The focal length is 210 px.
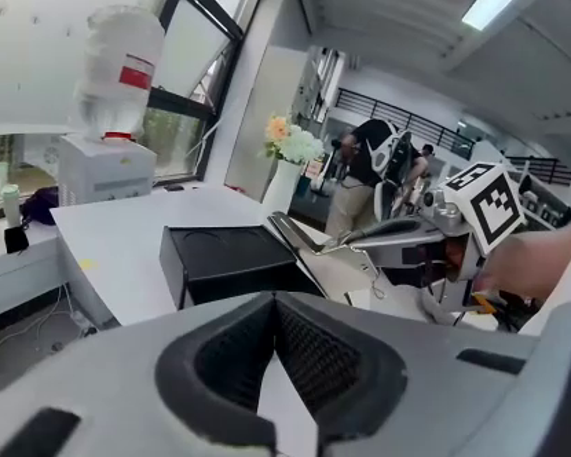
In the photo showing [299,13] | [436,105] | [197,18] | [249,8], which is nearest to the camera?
[197,18]

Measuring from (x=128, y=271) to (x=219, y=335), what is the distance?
1.178 ft

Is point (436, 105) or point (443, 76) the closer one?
point (443, 76)

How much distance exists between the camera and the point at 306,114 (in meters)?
2.126

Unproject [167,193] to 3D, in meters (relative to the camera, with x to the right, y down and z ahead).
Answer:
(-0.414, -0.113, 0.654)

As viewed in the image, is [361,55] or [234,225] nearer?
[234,225]

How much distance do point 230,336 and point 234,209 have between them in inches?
27.69

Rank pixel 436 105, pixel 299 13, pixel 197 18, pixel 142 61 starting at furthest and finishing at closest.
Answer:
pixel 436 105 → pixel 299 13 → pixel 197 18 → pixel 142 61

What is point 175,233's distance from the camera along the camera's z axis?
1.213 ft

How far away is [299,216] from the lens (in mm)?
2849

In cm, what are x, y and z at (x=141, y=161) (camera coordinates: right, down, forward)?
(-54.8, -23.6, 65.2)

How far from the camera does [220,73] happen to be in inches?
62.65

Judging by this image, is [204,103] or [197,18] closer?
[197,18]

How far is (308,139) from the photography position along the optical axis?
1.849ft

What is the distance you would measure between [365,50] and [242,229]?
128.75 inches

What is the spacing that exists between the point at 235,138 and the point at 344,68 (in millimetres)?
5428

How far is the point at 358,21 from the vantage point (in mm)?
1860

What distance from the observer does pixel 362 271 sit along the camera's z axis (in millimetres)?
224

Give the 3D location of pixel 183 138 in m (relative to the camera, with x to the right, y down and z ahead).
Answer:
(-0.968, -0.834, 1.703)

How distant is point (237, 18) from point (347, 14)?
154.4 cm

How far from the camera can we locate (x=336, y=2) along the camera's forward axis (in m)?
1.597

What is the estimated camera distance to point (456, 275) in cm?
19.0

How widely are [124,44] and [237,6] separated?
1.853 metres
